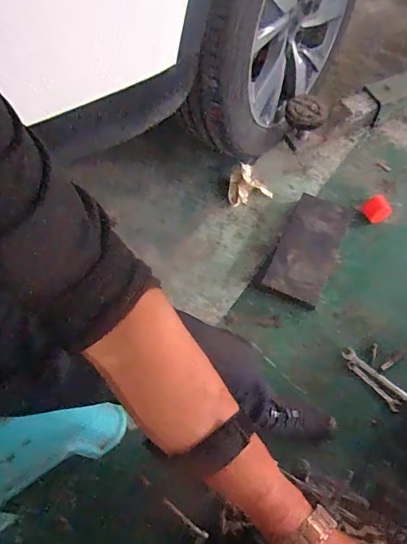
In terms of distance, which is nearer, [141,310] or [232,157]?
[141,310]

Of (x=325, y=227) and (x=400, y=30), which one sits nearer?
(x=325, y=227)

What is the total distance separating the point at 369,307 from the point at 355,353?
12.8cm

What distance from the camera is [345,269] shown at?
3.474ft

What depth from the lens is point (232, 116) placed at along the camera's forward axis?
3.850ft

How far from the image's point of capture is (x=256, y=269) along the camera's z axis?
1.081m

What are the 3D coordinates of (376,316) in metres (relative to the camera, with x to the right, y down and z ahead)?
(0.431, 0.111, 0.980)

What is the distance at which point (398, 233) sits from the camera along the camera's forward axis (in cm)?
111.0

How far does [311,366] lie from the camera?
3.112ft

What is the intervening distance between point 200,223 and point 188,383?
899 millimetres

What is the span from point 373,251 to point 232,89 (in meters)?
0.565

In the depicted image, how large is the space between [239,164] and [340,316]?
0.531m

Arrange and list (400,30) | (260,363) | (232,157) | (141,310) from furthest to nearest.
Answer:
(400,30) → (232,157) → (260,363) → (141,310)

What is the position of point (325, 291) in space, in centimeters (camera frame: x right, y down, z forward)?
(31.3, 5.2, 102.9)

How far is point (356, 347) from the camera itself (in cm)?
94.8

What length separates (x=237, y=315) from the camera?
1022 millimetres

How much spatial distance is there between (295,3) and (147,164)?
0.536 metres

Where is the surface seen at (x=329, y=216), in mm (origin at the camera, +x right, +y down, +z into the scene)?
(352, -150, 1129)

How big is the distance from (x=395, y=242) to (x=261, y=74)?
56.3 cm

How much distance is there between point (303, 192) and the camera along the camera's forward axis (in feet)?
3.917

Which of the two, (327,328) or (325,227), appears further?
(325,227)

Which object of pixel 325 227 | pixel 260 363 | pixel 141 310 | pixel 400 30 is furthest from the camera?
pixel 400 30

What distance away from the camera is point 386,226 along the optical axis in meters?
1.123
